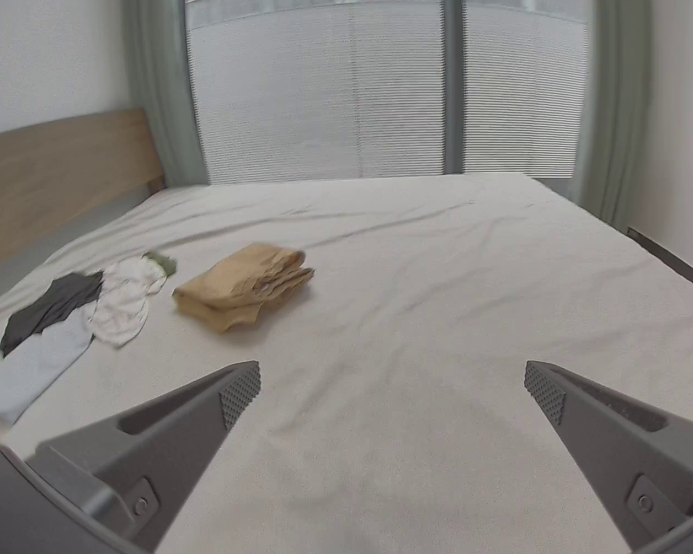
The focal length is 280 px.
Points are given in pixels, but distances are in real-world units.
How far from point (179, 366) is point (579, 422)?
0.531 m

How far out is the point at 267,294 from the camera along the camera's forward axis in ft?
1.685

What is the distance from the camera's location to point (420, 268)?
1.996ft

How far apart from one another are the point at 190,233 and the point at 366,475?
2.837ft

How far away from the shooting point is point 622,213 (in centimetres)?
112.2

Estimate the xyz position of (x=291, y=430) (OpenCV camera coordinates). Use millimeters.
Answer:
(-72, 193, 349)

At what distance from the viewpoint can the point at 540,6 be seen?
0.757m

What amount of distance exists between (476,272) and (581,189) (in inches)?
45.04

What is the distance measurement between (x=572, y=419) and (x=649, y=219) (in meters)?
1.807

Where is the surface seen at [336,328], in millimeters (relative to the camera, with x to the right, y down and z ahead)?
(-17, 86, 490)

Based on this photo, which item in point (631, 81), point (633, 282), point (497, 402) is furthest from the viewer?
point (631, 81)

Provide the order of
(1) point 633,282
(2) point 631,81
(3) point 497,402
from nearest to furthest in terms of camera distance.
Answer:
(3) point 497,402, (1) point 633,282, (2) point 631,81

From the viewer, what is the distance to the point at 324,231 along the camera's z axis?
809mm

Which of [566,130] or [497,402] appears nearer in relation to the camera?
[497,402]

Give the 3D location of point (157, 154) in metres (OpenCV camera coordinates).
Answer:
(-1.060, -0.618, 1.346)

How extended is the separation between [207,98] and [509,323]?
1.686 meters

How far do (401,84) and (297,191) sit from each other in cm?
73.3

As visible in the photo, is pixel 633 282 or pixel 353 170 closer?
pixel 633 282

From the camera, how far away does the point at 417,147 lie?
1.333 m

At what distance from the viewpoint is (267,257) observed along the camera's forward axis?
66.0 cm

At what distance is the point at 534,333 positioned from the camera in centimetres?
40.3

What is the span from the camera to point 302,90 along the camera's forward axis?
1229 mm

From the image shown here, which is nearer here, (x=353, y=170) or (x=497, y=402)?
(x=497, y=402)
